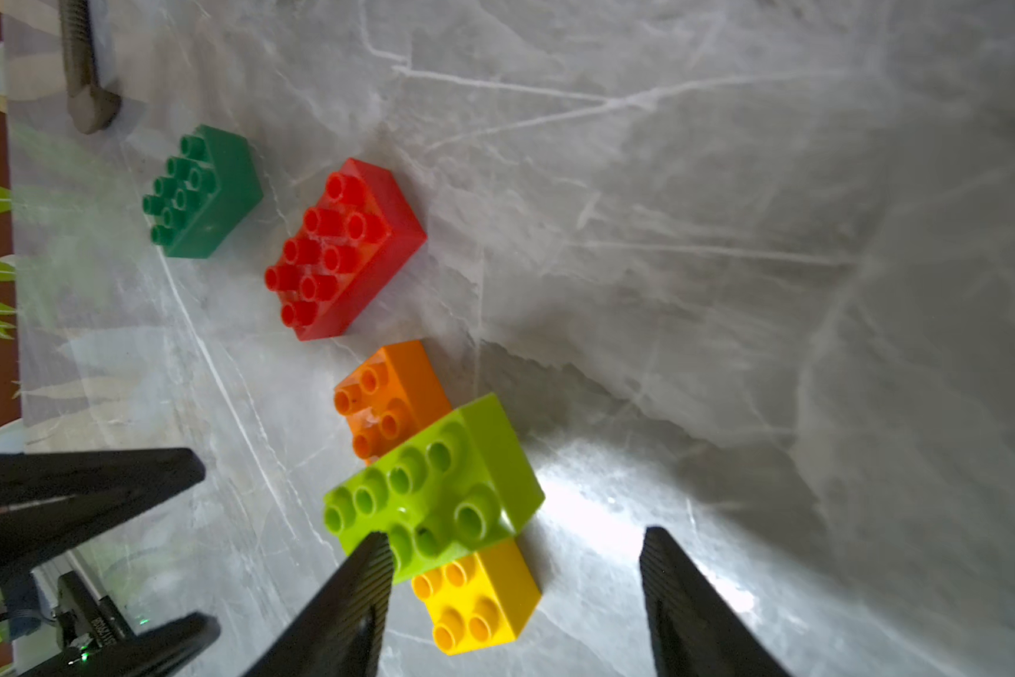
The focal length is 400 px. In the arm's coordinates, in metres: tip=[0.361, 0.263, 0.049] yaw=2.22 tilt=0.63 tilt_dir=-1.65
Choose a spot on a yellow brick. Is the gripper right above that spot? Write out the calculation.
Yellow brick: pixel (479, 593)
Spot straight below the gripper: (521, 538)
Offset right in the picture ≈ -0.022 m
Offset up in the picture ≈ -0.029 m
Picture right, in the arm's axes = (cos(yaw), sin(yaw)) = (cos(2.22), sin(2.22)) = (-0.605, 0.797)
Picture up, in the arm's axes = (-sin(yaw), cos(yaw)) = (-0.797, -0.605)
Move = offset right * picture right + offset up * picture up = -0.022 * (-0.605, 0.797) + (-0.029) * (-0.797, -0.605) = (0.036, 0.000) m
Goal = tip + move = (0.361, 0.263) + (0.036, 0.000) = (0.397, 0.263) m
Length of the move = sqrt(0.036^2 + 0.000^2) = 0.036 m
Lined up (within 0.02 m)? 0.036 >= 0.02, so no
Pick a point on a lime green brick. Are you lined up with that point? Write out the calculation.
Lime green brick: pixel (451, 493)
Spot straight below the gripper: (521, 538)
Offset right in the picture ≈ -0.017 m
Offset up in the picture ≈ 0.010 m
Picture right, in the arm's axes = (cos(yaw), sin(yaw)) = (cos(2.22), sin(2.22)) = (-0.605, 0.797)
Picture up, in the arm's axes = (-sin(yaw), cos(yaw)) = (-0.797, -0.605)
Move = offset right * picture right + offset up * picture up = -0.017 * (-0.605, 0.797) + 0.010 * (-0.797, -0.605) = (0.002, -0.020) m
Goal = tip + move = (0.361, 0.263) + (0.002, -0.020) = (0.363, 0.243) m
Length of the move = sqrt(0.002^2 + (-0.020)^2) = 0.02010 m
Lined up (within 0.02 m)? 0.02010 >= 0.02, so no
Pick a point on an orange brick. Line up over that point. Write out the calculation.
Orange brick: pixel (392, 399)
Spot straight below the gripper: (521, 538)
Offset right in the picture ≈ -0.055 m
Offset up in the picture ≈ 0.025 m
Picture right, in the arm's axes = (cos(yaw), sin(yaw)) = (cos(2.22), sin(2.22)) = (-0.605, 0.797)
Picture up, in the arm's axes = (-sin(yaw), cos(yaw)) = (-0.797, -0.605)
Move = offset right * picture right + offset up * picture up = -0.055 * (-0.605, 0.797) + 0.025 * (-0.797, -0.605) = (0.013, -0.059) m
Goal = tip + move = (0.361, 0.263) + (0.013, -0.059) = (0.374, 0.204) m
Length of the move = sqrt(0.013^2 + (-0.059)^2) = 0.060 m
Already lined up (within 0.02 m)? 0.060 >= 0.02, so no
